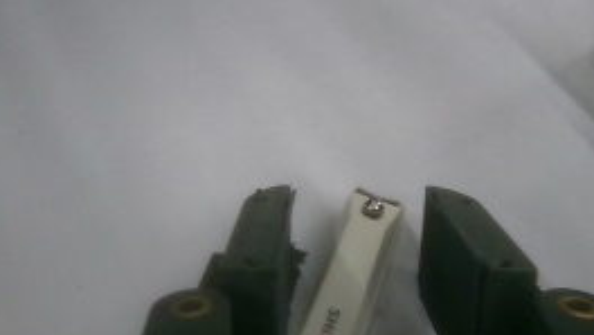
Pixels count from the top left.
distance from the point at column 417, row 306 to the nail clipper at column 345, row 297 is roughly 0.02 metres
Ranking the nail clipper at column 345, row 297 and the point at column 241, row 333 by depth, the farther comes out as the nail clipper at column 345, row 297.
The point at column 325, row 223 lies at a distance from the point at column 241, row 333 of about 0.05 metres.
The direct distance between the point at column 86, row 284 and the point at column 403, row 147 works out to 0.08 metres.
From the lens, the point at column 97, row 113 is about 0.13 metres away.
